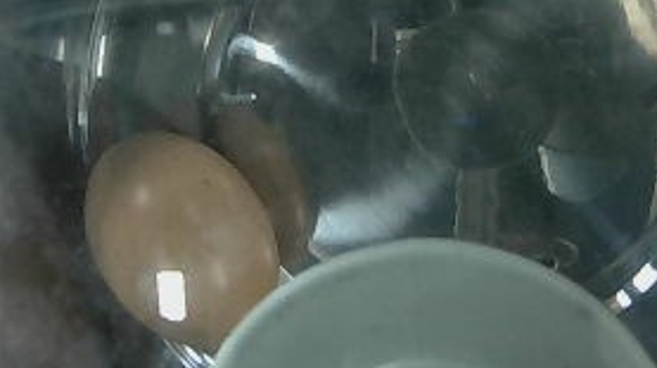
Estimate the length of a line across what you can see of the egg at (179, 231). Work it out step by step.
Physical size ≈ 4.1 cm
Edges: (117, 294), (238, 173)
Apparent size = √((238 - 117)² + (294 - 173)²) = 171 px
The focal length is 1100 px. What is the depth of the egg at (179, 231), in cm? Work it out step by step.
Distance = focal length × physical size / apparent size = 1100 × 4.1 / 171 = 26.4 cm
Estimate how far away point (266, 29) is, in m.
0.280
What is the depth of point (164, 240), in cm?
26.1
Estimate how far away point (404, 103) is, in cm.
29.1
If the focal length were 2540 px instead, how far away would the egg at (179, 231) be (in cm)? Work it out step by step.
Distance = focal length × physical size / apparent size = 2540 × 4.1 / 171 = 60.9 cm
